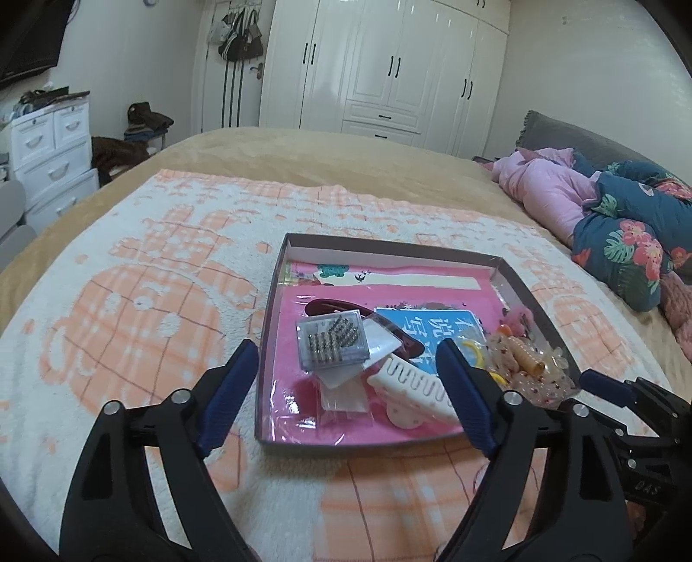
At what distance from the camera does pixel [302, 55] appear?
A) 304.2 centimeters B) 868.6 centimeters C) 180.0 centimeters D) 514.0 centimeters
C
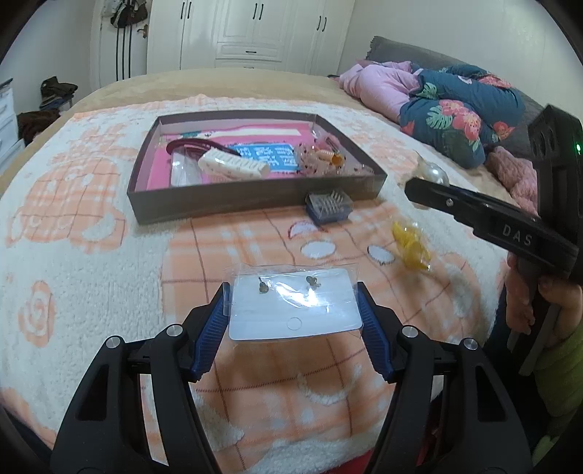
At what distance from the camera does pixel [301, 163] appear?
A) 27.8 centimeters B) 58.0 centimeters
A
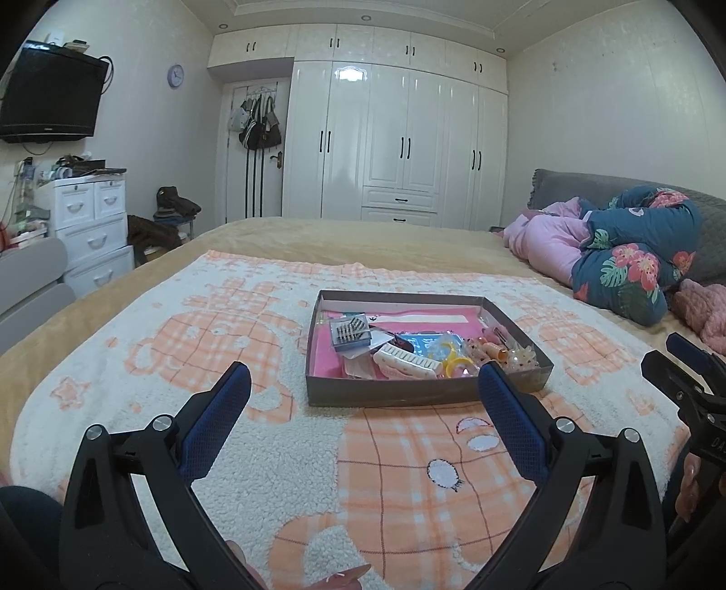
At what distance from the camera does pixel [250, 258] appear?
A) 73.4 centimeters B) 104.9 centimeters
A
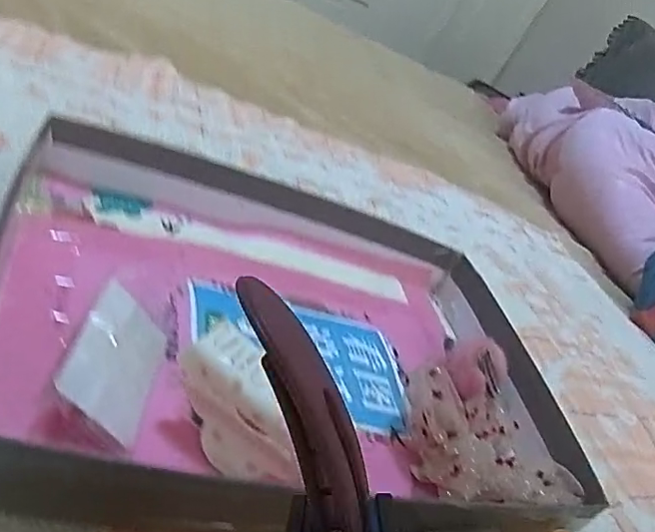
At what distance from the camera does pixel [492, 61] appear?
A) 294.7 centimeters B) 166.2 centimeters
A
